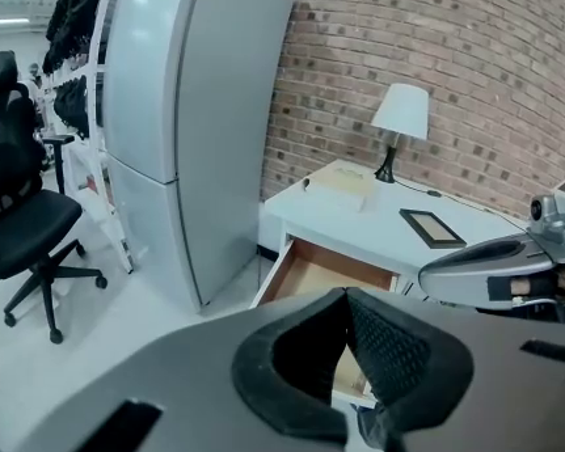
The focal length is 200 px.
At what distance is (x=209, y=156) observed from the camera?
68.0 cm

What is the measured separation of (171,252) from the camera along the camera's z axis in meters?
0.733

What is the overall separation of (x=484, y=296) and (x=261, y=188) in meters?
1.133

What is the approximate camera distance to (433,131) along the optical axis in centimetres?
59.9

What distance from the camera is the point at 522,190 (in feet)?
1.550

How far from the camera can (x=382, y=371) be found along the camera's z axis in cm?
7.2

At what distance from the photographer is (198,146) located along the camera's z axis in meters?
0.620

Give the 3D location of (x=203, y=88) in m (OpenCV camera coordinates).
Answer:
(-0.262, -0.399, 0.523)

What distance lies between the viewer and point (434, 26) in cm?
38.5

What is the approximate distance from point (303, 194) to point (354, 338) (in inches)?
16.08

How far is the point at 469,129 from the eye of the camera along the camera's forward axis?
0.509 metres

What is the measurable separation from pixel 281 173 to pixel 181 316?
87.6 cm

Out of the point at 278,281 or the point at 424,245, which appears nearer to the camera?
the point at 424,245

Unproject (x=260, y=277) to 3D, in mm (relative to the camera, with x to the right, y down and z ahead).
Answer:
(-136, 302, 1206)

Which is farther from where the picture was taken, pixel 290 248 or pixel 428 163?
pixel 428 163

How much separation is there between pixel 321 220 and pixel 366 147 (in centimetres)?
58.4

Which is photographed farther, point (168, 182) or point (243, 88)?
point (243, 88)

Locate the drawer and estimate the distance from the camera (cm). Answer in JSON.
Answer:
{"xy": [311, 270], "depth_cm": 58.4}
